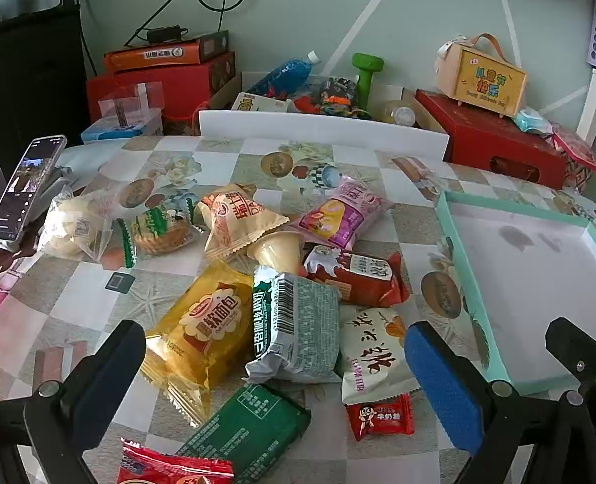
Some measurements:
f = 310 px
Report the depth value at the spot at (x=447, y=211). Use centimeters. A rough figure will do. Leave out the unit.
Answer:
30
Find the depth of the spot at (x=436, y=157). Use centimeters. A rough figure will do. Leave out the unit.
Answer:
46
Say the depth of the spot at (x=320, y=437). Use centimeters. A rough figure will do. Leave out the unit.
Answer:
16
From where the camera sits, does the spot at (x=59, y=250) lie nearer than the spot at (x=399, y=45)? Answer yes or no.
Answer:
Yes
